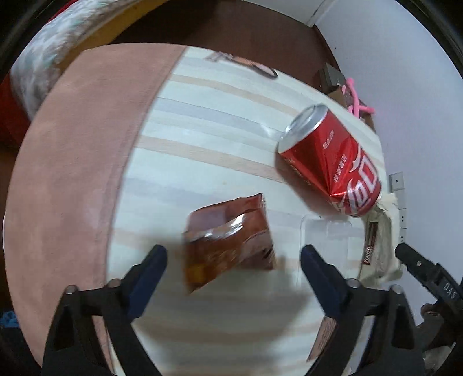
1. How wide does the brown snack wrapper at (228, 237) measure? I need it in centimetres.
6.0
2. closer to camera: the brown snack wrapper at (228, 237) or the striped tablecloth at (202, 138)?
brown snack wrapper
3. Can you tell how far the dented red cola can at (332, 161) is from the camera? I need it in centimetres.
12.8
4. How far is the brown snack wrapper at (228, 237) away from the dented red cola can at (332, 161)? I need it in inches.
4.0
